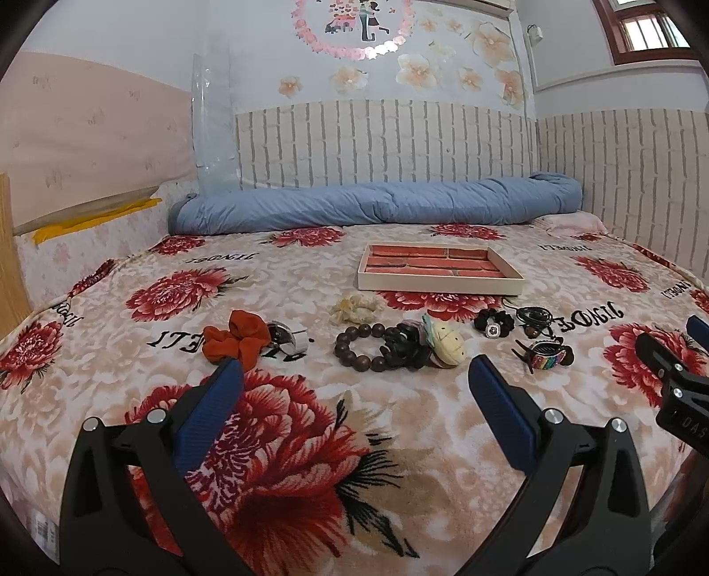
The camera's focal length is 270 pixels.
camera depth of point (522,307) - 0.44 metres
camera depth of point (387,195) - 1.09 metres
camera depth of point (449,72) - 1.16 metres
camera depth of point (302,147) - 1.34 metres
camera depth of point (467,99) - 1.23 metres
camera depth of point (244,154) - 1.33 metres
